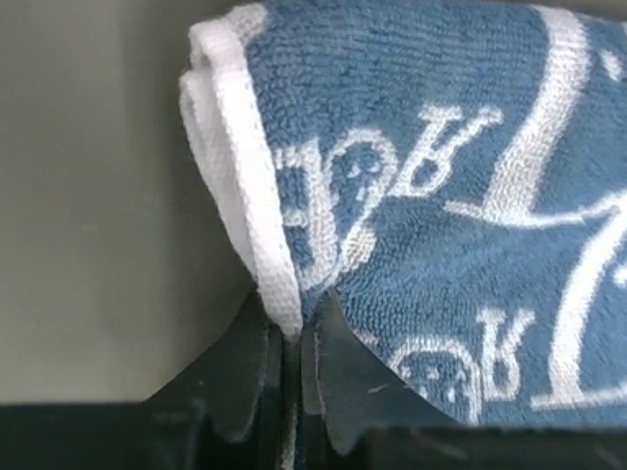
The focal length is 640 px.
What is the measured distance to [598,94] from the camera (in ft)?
0.45

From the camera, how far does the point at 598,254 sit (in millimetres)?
162

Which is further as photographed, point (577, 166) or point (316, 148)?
point (577, 166)

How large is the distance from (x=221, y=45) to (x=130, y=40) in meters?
0.02

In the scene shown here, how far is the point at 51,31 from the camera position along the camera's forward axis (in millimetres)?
111

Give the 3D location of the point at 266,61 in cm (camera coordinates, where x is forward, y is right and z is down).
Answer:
(11.1, -0.8, -3.0)

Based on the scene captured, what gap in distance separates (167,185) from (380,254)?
4.7cm

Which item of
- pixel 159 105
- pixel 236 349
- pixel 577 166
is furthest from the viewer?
pixel 577 166

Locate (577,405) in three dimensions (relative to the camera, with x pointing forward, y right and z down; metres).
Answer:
(0.172, 0.069, 0.045)

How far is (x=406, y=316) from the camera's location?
0.481 feet

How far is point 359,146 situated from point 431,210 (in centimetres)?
2.5

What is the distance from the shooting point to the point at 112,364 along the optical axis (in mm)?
148

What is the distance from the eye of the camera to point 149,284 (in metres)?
0.14

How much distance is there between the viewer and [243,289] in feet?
0.49

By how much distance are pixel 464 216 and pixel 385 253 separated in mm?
19

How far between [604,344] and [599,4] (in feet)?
0.28

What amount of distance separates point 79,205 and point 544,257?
107mm

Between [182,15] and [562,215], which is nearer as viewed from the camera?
[182,15]

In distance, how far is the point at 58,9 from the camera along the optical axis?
0.361 feet

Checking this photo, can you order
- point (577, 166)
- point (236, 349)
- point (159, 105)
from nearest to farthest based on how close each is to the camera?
1. point (236, 349)
2. point (159, 105)
3. point (577, 166)

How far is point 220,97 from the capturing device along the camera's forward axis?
0.11m

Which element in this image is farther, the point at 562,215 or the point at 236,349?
the point at 562,215

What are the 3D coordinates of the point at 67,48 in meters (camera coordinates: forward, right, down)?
(0.114, -0.045, -0.034)
